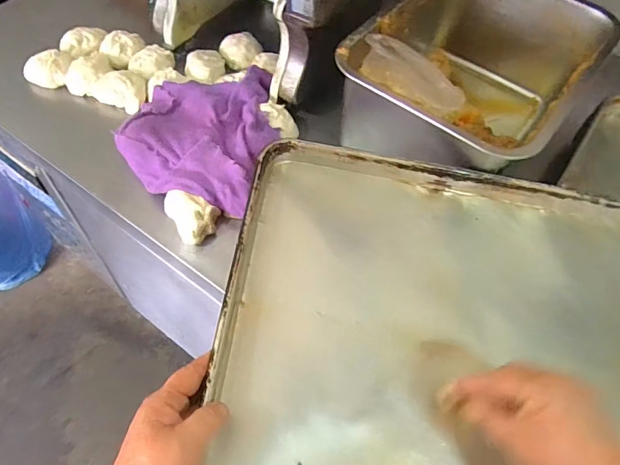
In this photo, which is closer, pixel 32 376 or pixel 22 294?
pixel 32 376

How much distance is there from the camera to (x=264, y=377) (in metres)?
0.40

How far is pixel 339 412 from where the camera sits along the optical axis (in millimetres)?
396

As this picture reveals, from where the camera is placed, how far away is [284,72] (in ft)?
2.10

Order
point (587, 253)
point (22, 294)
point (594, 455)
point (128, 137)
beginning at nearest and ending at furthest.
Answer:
point (594, 455)
point (587, 253)
point (128, 137)
point (22, 294)

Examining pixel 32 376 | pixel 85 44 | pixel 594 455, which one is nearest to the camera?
pixel 594 455

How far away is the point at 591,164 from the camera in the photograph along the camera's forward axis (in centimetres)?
68.2

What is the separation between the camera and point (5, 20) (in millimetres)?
777

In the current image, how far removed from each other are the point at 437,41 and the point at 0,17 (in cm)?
79.0

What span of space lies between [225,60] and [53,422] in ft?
3.35

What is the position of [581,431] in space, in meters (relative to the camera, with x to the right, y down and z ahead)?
(0.177, 0.131, 0.309)

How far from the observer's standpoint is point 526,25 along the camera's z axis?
0.70 meters

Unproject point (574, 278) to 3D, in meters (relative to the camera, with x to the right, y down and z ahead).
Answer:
(0.298, 0.053, 0.532)

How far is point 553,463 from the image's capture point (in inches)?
12.40

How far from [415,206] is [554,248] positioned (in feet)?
0.54

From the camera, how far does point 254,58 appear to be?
72.8cm

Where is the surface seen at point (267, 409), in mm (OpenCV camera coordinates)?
(-38, 153, 382)

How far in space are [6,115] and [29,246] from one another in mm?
702

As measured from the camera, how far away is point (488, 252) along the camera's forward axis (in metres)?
0.54

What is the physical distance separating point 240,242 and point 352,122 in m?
0.28

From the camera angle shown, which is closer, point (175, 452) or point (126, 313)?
point (175, 452)

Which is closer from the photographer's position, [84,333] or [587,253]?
[587,253]

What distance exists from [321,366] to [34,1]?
0.88 meters
